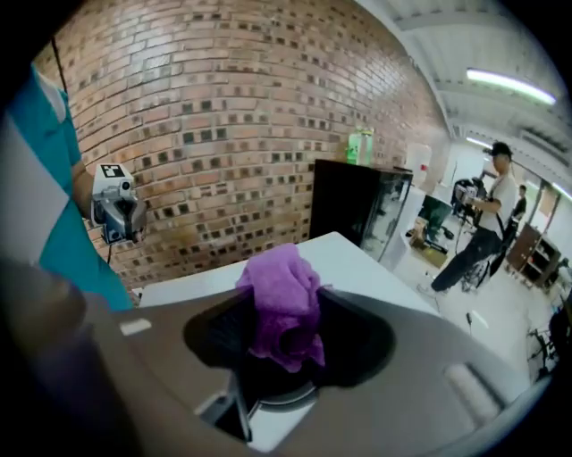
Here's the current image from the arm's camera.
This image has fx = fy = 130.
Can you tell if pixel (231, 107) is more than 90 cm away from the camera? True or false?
False
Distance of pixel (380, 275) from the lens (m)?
Maybe 0.388 m.
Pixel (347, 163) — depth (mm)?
It's about 519 mm away.
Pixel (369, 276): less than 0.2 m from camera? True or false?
False
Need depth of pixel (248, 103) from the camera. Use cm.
44.6 cm, roughly.
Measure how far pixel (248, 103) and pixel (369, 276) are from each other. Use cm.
Roughly 80.8 cm.
